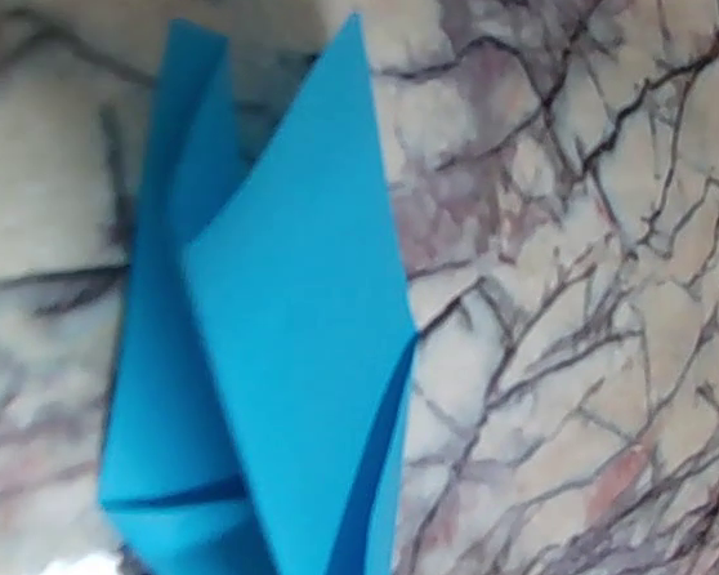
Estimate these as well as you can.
**Question:** Please verify whether the lens is less than 11 cm from the paper located at <266, 361>. Yes or no?
**Answer:** No.

**Question:** Which is nearer to the camera, would you say: the spot at pixel <650, 440> or the spot at pixel <196, 374>? Tell me briefly.
**Answer:** The spot at pixel <196, 374>, it seems.

**Question:** In this picture, how far from the camera is the spot at pixel <134, 321>, in centimetres? Tell me briefly.
**Answer:** Approximately 17.2 cm.

**Question:** Estimate the camera's range to the spot at pixel <407, 0>. I need it in centimetres. Tell me briefly.
**Answer:** Close to 23.1 cm.

